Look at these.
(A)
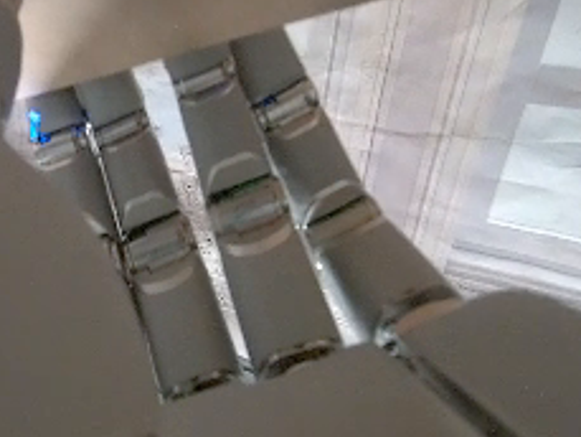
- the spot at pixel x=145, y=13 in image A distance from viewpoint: 11 cm
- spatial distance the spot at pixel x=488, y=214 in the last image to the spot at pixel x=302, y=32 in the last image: 24 cm
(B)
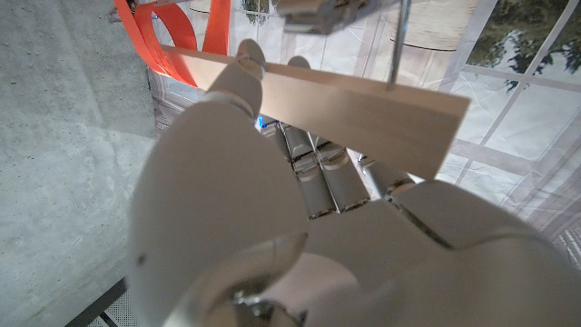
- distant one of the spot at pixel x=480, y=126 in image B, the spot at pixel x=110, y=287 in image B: the spot at pixel x=110, y=287 in image B
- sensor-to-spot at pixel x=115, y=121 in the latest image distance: 85 cm
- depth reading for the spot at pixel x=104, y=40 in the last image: 73 cm
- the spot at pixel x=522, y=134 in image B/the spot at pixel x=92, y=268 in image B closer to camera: the spot at pixel x=522, y=134 in image B
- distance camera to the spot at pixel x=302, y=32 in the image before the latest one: 60 cm
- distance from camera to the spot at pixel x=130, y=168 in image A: 13 cm
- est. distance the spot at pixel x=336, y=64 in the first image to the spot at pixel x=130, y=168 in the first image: 50 cm
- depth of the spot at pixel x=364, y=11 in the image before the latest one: 58 cm
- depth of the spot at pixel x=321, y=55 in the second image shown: 47 cm
